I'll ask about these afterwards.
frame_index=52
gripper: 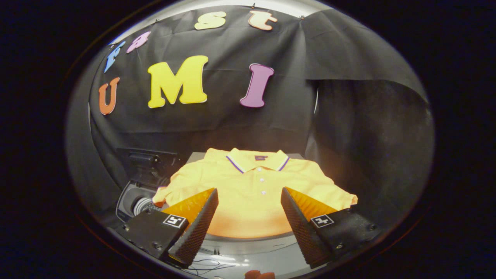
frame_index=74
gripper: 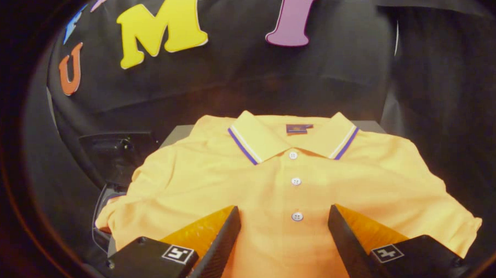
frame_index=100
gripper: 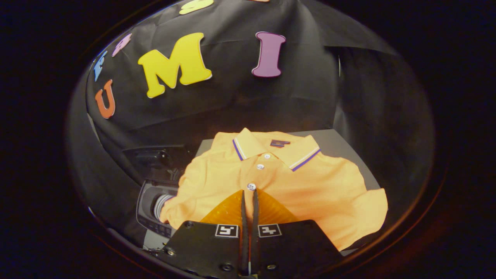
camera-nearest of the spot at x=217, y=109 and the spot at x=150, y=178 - the spot at x=150, y=178
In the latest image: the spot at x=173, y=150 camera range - 31.7cm
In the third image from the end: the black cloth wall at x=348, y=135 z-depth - 42.9cm
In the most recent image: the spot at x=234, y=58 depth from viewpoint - 42.4cm
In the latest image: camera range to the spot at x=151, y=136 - 62.6cm
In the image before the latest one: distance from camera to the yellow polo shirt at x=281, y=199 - 14.1cm
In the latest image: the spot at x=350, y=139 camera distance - 47.1cm
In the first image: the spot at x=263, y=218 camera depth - 16.2cm
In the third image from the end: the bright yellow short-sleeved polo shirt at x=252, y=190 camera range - 23.1cm
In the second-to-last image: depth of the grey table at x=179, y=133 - 30.2cm
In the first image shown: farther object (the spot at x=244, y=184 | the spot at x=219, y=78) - the spot at x=219, y=78
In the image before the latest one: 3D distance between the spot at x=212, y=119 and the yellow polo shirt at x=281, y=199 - 21.0cm
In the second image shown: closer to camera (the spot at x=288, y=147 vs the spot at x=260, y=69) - the spot at x=288, y=147
